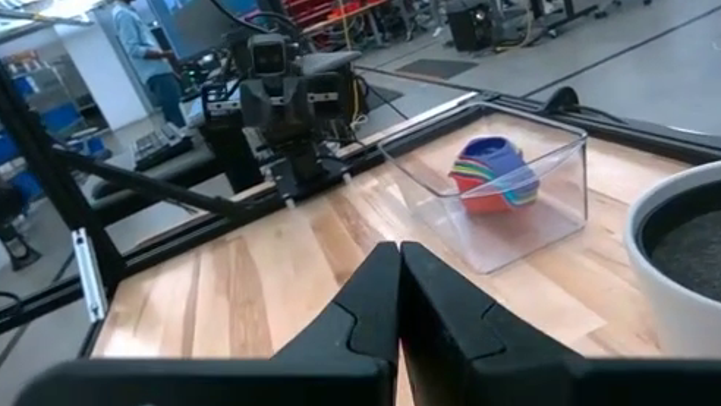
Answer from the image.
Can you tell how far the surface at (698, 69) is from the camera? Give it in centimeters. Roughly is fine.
Around 257 centimeters.

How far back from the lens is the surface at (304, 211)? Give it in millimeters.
I'd estimate 796 millimeters.

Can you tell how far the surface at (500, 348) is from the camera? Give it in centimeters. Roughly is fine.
Roughly 6 centimeters.

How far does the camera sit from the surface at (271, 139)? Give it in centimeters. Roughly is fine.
79 centimeters or so.

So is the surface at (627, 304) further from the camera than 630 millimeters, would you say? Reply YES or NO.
NO.

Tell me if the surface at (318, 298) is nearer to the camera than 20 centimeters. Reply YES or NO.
NO.

